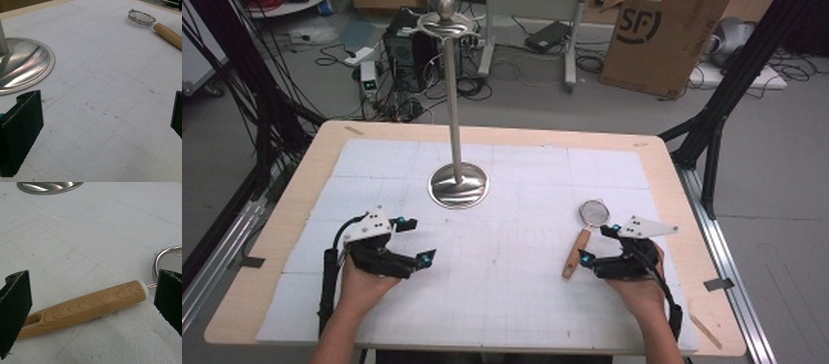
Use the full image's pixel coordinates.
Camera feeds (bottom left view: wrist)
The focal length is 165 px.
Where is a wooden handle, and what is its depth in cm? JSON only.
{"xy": [86, 307], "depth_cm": 13.4}
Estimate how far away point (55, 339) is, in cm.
13.4
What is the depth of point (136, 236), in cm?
21.8
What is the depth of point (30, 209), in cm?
27.5
